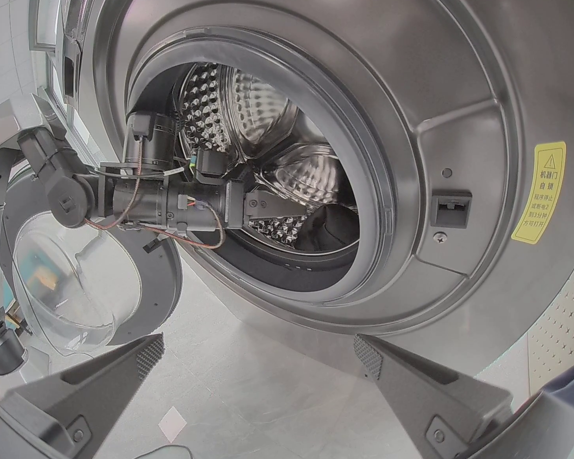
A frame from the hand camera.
How far from the black garment at (332, 227) is pixel (344, 105)?
1. 25.6 centimetres 2. 50.0 centimetres
Answer: 1.
the depth at pixel (344, 105)?
1. 18.0 centimetres 2. 71.0 centimetres 3. 35.7 centimetres 4. 9.1 centimetres
Answer: 4.
Is the distance from the camera to pixel (162, 368) smaller than the distance from the camera to the black garment at (332, 227)?
1. No 2. Yes
Answer: 1.
Need depth of pixel (265, 313) from the camera.
1. 38.6 centimetres 2. 230.6 centimetres 3. 127.1 centimetres 4. 70.1 centimetres
Answer: 1.
How much distance separates the camera from pixel (138, 215)?
1. 5.3 centimetres 2. 9.5 centimetres 3. 17.0 centimetres
Answer: 3.
how far away is pixel (322, 216) from the camera in this shot
1. 34.6 centimetres 2. 54.9 centimetres
Answer: 1.
